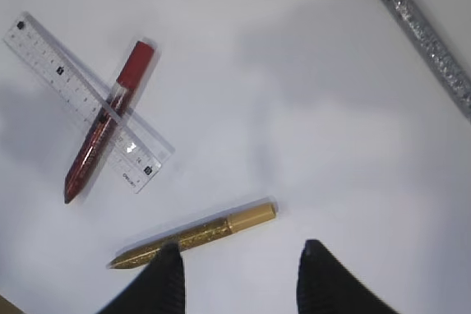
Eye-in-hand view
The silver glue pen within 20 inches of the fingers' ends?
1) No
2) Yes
2) Yes
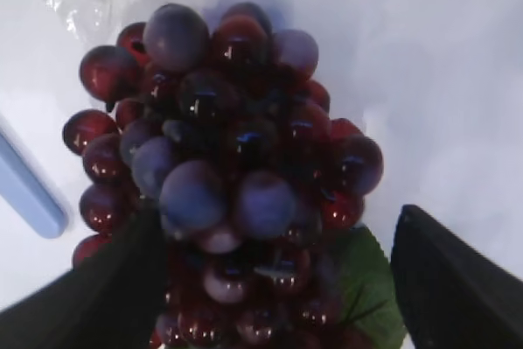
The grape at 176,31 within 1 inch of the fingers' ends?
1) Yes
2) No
2) No
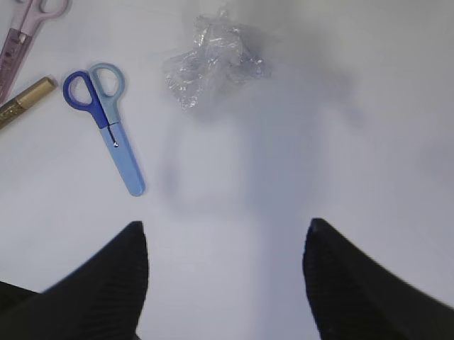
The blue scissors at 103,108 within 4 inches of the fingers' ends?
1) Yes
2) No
2) No
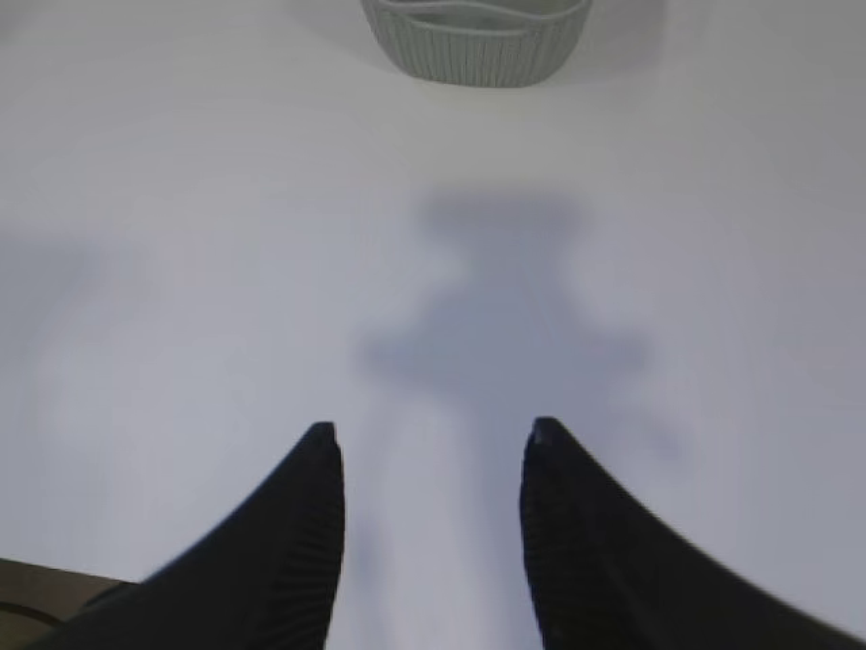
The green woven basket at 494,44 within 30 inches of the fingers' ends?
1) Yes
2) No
1) Yes
